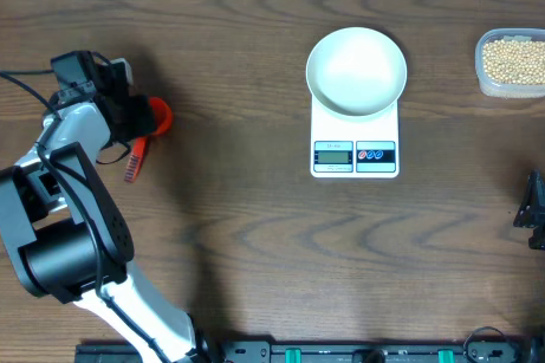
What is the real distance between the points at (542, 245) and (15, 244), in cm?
61.8
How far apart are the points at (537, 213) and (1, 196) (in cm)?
60.0
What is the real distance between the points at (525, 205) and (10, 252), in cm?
61.8
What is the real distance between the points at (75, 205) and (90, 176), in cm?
3.0
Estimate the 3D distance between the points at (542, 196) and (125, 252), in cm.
51.3
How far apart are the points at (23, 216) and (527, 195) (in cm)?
61.1
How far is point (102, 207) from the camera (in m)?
0.51
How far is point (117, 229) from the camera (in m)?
0.53
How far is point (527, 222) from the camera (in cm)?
70.5
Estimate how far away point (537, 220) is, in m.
0.69
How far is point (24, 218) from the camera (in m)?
0.50
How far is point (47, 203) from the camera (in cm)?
53.7
